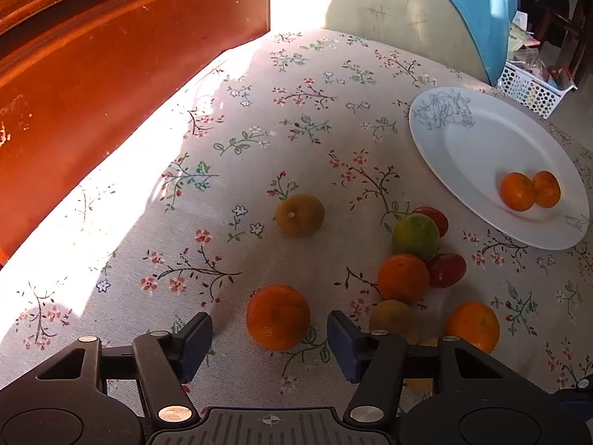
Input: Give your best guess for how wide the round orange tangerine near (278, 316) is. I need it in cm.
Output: 3.1 cm
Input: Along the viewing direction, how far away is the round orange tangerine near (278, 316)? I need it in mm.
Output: 149 mm
